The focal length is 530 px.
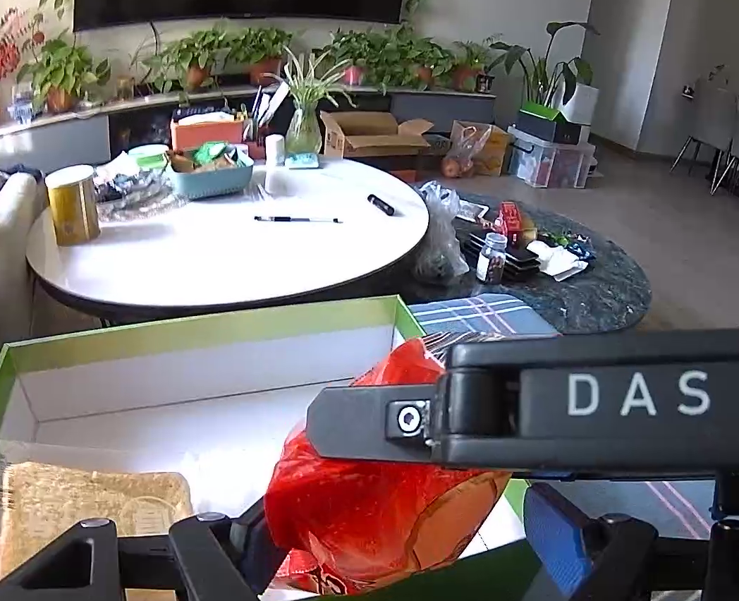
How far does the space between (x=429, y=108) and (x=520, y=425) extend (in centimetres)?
272.7

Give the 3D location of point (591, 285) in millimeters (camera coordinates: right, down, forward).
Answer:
(437, -38, 984)

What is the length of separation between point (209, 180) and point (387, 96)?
5.742ft

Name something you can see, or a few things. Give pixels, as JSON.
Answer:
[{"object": "flat tan cracker pack", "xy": [87, 511]}]

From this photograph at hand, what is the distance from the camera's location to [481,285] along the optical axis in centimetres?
92.8

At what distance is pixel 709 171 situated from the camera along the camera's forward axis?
12.938 ft

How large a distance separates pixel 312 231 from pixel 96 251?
0.357 m

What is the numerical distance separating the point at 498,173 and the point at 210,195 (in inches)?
81.38

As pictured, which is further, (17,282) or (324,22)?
(324,22)

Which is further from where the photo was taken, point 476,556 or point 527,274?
point 527,274

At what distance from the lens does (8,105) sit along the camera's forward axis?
1.756 metres

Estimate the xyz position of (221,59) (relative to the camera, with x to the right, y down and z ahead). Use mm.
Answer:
(-661, -1080, 2119)

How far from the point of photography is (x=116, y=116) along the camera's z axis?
1985 mm

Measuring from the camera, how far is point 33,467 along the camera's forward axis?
0.211 metres

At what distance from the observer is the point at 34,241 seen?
31.09 inches

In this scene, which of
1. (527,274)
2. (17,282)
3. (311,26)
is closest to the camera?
(17,282)

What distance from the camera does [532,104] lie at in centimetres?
262.9

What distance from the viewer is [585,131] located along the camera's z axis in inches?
110.46
